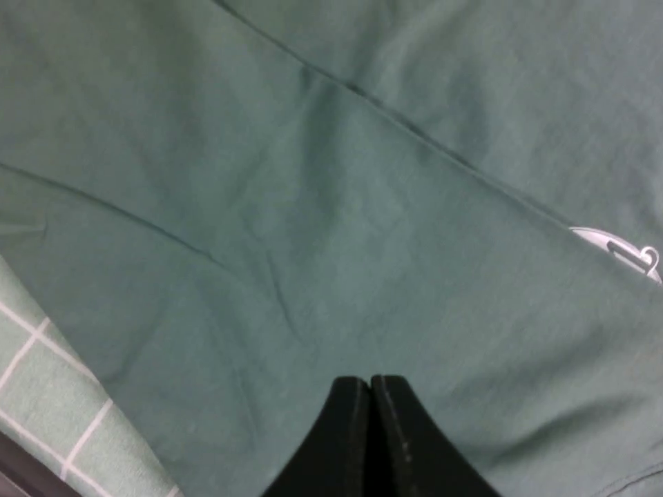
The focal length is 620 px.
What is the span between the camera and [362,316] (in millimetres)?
288

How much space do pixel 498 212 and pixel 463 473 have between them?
0.221 metres

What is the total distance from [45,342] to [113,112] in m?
0.115

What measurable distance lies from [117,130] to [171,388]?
12.7 cm

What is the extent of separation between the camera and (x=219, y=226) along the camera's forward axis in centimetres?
29.9

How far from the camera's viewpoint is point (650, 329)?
0.277 metres

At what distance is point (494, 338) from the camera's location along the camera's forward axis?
28.2 centimetres

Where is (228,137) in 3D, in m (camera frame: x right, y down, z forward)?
(-0.049, -0.053, 0.302)

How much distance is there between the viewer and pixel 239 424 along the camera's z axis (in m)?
0.291

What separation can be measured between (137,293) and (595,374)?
214mm

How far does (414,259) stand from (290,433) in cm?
9.9

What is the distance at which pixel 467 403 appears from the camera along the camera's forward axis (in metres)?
0.280

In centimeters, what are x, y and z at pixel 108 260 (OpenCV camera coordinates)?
(-10.6, 0.6, 30.3)

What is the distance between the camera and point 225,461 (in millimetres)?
291

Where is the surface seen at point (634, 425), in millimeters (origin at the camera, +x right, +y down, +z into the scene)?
(134, 78, 273)

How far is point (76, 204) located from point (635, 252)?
0.861ft

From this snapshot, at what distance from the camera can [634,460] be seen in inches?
10.71

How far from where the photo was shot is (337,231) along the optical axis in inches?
11.53
